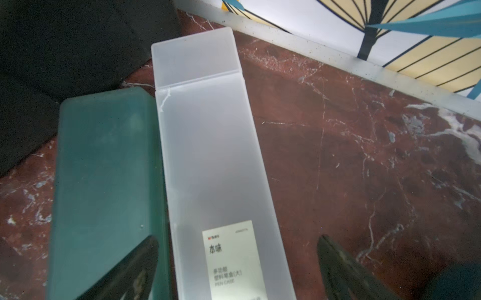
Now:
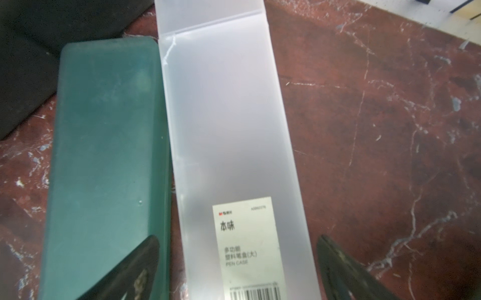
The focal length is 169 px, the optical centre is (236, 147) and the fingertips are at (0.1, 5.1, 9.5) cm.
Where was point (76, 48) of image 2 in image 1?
[74, 101]
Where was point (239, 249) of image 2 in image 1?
[226, 269]
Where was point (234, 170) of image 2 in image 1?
[220, 199]
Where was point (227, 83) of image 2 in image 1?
[213, 126]
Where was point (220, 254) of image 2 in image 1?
[210, 275]
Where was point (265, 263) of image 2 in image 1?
[249, 281]
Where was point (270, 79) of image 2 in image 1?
[247, 123]
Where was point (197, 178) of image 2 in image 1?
[188, 208]
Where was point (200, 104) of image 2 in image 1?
[190, 143]
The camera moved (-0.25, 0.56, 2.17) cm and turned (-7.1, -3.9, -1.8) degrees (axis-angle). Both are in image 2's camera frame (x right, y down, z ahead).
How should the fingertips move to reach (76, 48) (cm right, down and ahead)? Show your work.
Match in image 1: (74, 101)
Lens distortion: small, but non-square pixels can throw off triangulation
Depth ≈ 11.1 cm
Right of the camera ≈ -10.5 cm
Down from the camera ≈ -6.1 cm
From the fingertips = (right, down, depth) - fingertips = (-10.5, -6.1, 11.1) - (0.1, 5.1, 9.5) = (-10.6, -11.2, 1.6) cm
Is that point where the fingertips would close? no
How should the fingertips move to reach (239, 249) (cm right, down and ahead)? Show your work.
Match in image 1: (226, 269)
Lens distortion: small
Without the rotation = (226, 269) rotated by (7.1, 3.9, 1.8) degrees = (235, 239)
Shift in y = 239 - 249 = -10 px
Pixels from centre = 239 - 147 = 92 px
Depth = (focal length * move down - pixels from centre * move ahead) / shift = (169 * 0.56 - 92 * 2.17) / (-10) = (94.64 - 199.64) / (-10) = -105 / (-10) = 10.5 cm
Right of the camera ≈ 0.2 cm
Down from the camera ≈ 5.9 cm
From the fingertips = (right, down, depth) - fingertips = (0.2, 5.9, 10.5) - (0.1, 5.1, 9.5) = (0.1, 0.8, 1.0) cm
Is that point where the fingertips would close? maybe
